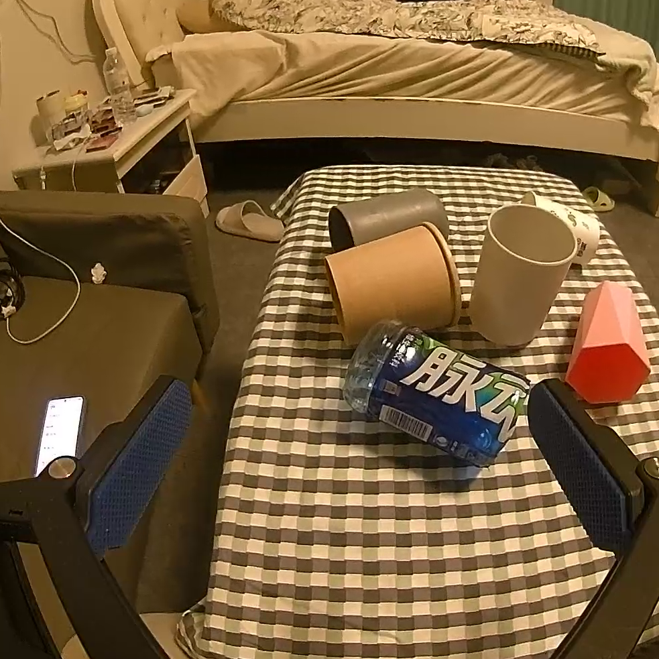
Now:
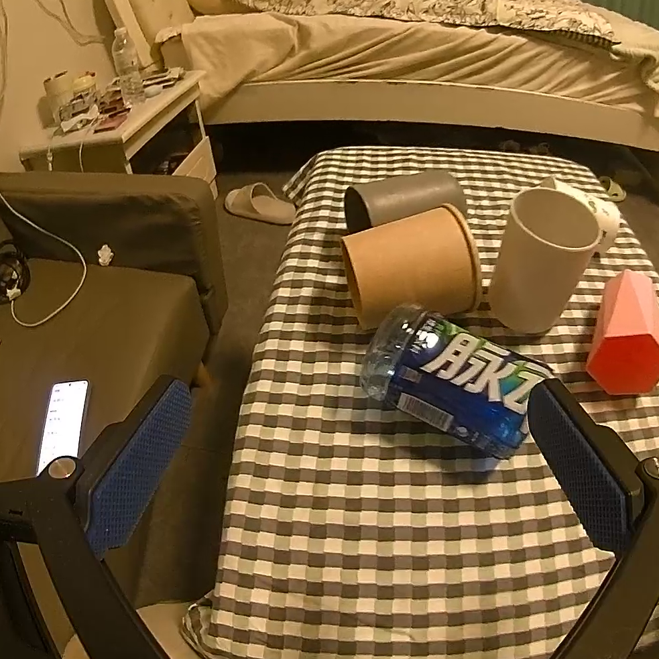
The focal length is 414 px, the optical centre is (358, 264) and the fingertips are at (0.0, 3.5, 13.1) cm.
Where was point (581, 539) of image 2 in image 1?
[563, 544]
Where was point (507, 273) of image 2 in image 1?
[485, 287]
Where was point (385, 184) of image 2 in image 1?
[368, 204]
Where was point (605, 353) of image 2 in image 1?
[583, 363]
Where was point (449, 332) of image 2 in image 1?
[427, 346]
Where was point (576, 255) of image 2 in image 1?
[553, 268]
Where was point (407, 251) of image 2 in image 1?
[388, 269]
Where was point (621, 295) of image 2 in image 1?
[599, 306]
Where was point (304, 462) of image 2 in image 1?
[292, 472]
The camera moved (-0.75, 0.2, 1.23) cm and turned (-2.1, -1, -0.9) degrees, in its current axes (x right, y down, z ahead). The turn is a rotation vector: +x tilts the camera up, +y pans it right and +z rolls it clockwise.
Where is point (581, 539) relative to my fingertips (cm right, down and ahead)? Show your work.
Match in image 1: (563, 544)
Lens distortion: too large to triangulate
Depth ≈ 19.0 cm
Right of the camera ≈ 14.1 cm
Down from the camera ≈ 17.5 cm
From the fingertips = (right, down, depth) - fingertips = (14.1, 17.5, 19.0) - (0.0, 3.5, 13.1) = (14.1, 14.0, 5.9) cm
Is that point where the fingertips would close? no
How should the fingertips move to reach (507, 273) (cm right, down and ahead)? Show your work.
Match in image 1: (485, 287)
Lens distortion: too large to triangulate
Depth ≈ 29.3 cm
Right of the camera ≈ 11.0 cm
Down from the camera ≈ 0.7 cm
From the fingertips = (right, down, depth) - fingertips = (11.0, 0.7, 29.3) - (0.0, 3.5, 13.1) = (11.0, -2.8, 16.2) cm
Is that point where the fingertips would close? no
